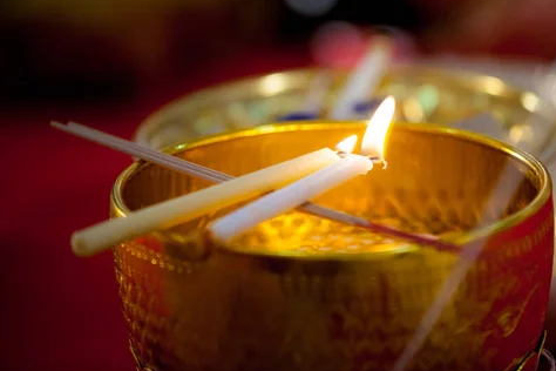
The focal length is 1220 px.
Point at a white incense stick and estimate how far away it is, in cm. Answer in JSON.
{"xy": [217, 175], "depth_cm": 38.3}
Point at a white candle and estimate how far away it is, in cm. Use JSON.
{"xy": [197, 202], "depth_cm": 35.6}
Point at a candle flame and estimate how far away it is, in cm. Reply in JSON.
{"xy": [378, 129], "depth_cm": 40.1}
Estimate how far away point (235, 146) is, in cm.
42.3
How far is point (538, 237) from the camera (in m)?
0.369
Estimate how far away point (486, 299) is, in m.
0.360
